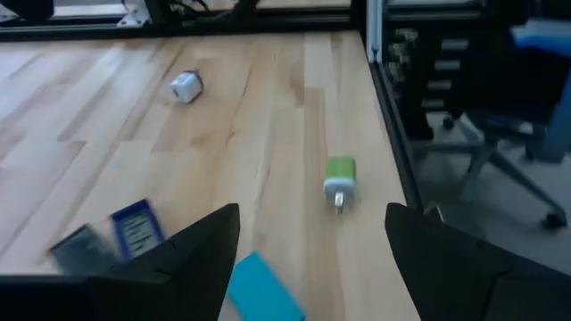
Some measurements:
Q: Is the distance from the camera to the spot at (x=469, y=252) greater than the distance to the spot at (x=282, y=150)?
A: no
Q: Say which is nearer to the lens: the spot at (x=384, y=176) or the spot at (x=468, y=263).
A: spot at (x=468, y=263)
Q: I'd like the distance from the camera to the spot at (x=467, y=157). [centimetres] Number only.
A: 144.7
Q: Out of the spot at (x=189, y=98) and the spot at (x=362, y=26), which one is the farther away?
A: spot at (x=362, y=26)
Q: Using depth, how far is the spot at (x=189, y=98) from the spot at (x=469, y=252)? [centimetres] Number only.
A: 37.8
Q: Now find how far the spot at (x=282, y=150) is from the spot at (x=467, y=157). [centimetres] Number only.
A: 144.6
